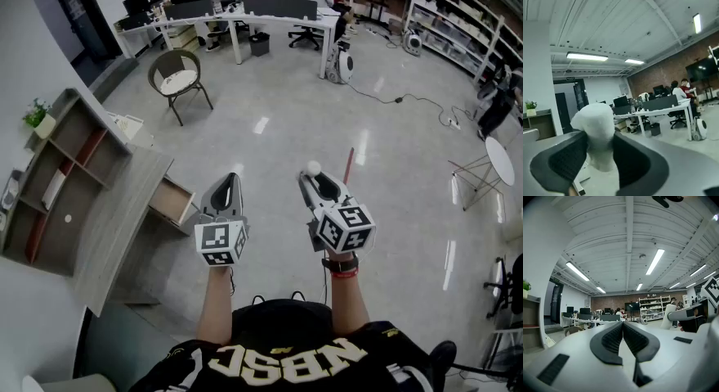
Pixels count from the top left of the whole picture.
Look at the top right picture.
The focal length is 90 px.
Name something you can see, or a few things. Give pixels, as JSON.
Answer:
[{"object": "open drawer", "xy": [575, 193]}]

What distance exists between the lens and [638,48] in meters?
3.314

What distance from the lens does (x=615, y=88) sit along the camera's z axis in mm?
5180

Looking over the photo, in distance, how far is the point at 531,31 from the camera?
0.808 metres

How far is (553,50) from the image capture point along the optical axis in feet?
5.420

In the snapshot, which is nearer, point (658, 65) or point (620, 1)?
point (620, 1)

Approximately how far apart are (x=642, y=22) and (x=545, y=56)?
235.4 centimetres

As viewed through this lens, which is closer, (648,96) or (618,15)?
(618,15)

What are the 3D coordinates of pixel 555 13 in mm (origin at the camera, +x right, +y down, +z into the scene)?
(-1013, -1414, 954)

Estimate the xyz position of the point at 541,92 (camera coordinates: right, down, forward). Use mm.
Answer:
(-953, -42, 879)

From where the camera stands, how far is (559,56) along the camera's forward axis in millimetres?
2141

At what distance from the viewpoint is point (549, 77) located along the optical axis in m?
0.986

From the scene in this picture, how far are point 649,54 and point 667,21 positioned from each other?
2371 mm

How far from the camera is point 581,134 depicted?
94 mm

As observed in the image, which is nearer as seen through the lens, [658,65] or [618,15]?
[618,15]

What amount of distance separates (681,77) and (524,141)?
199.83 inches

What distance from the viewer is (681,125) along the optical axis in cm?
260.8

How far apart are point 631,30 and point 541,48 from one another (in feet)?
7.373
